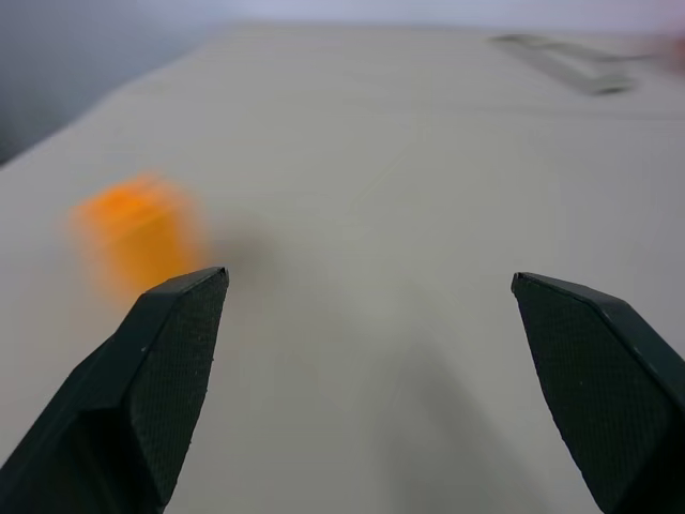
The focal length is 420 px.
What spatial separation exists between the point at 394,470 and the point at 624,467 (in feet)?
0.200

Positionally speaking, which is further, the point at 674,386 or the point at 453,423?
the point at 453,423

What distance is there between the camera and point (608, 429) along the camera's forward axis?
0.223 ft

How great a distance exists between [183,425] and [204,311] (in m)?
0.022

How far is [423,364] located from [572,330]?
7.1 cm

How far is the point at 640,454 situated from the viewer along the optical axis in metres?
0.061

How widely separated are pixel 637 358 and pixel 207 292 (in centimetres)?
7.7

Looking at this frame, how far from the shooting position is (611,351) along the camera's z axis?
0.223 feet

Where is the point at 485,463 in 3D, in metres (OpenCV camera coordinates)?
(0.037, 0.053, 0.109)

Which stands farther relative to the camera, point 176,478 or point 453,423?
point 453,423

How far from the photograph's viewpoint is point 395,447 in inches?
4.67

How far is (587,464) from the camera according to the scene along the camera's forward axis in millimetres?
72

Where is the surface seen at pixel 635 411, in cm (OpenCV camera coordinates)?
(4.4, 2.3, 6.3)

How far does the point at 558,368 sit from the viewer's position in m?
0.083

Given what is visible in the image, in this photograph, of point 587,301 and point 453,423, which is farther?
point 453,423

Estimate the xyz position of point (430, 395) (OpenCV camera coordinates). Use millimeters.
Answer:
(28, 44, 134)

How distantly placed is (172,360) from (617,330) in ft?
0.240

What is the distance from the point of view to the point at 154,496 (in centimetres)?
6.4

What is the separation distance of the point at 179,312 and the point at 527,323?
0.074 meters

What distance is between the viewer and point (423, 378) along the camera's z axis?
0.459ft

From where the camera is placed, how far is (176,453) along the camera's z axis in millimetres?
71
